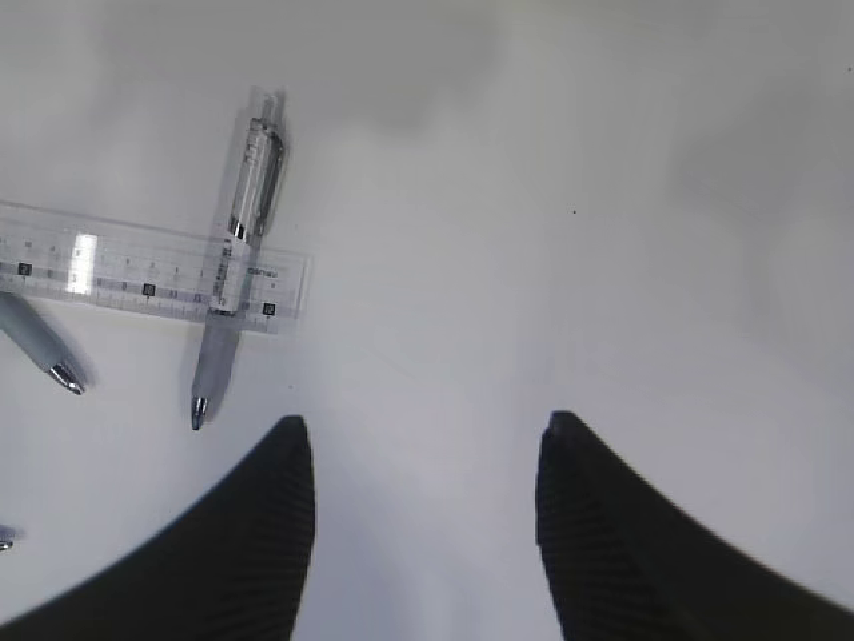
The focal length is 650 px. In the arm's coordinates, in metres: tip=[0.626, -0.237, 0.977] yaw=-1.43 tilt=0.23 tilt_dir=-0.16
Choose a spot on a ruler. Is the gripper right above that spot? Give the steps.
Ruler: pixel (58, 254)
Where the gripper would land: (388, 267)
Error right in the picture ≈ -0.138 m
Error up in the picture ≈ 0.008 m
Picture right, in the arm's axes = (cos(yaw), sin(yaw)) = (cos(-1.43), sin(-1.43)) = (0.140, -0.990)
Picture up, in the arm's axes = (-sin(yaw), cos(yaw)) = (0.990, 0.140)
Move = error right × picture right + error up × picture up = -0.138 × (0.140, -0.990) + 0.008 × (0.990, 0.140) = (-0.011, 0.138) m
Target = tip + move = (0.626, -0.237) + (-0.011, 0.138) = (0.615, -0.099) m
Length of the move = √((-0.011)² + 0.138²) = 0.138 m
Lined up (within 0.02 m)? 0.138 ≥ 0.02, so no
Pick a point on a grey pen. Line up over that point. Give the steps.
Grey pen: pixel (22, 323)
Where the gripper would land: (388, 267)
Error right in the picture ≈ -0.154 m
Error up in the picture ≈ -0.021 m
Picture right, in the arm's axes = (cos(yaw), sin(yaw)) = (cos(-1.43), sin(-1.43)) = (0.140, -0.990)
Picture up, in the arm's axes = (-sin(yaw), cos(yaw)) = (0.990, 0.140)
Move = error right × picture right + error up × picture up = -0.154 × (0.140, -0.990) + (-0.021) × (0.990, 0.140) = (-0.042, 0.150) m
Target = tip + move = (0.626, -0.237) + (-0.042, 0.150) = (0.584, -0.087) m
Length of the move = √((-0.042)² + 0.150²) = 0.156 m
Lined up before the move (within 0.02 m)? 0.156 ≥ 0.02, so no
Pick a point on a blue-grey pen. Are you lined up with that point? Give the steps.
Blue-grey pen: pixel (262, 163)
Where the gripper would land: (388, 267)
Error right in the picture ≈ -0.053 m
Error up in the picture ≈ 0.046 m
Picture right, in the arm's axes = (cos(yaw), sin(yaw)) = (cos(-1.43), sin(-1.43)) = (0.140, -0.990)
Picture up, in the arm's axes = (-sin(yaw), cos(yaw)) = (0.990, 0.140)
Move = error right × picture right + error up × picture up = -0.053 × (0.140, -0.990) + 0.046 × (0.990, 0.140) = (0.038, 0.059) m
Target = tip + move = (0.626, -0.237) + (0.038, 0.059) = (0.664, -0.178) m
Length of the move = √(0.038² + 0.059²) = 0.070 m
Lined up (within 0.02 m)? 0.070 ≥ 0.02, so no
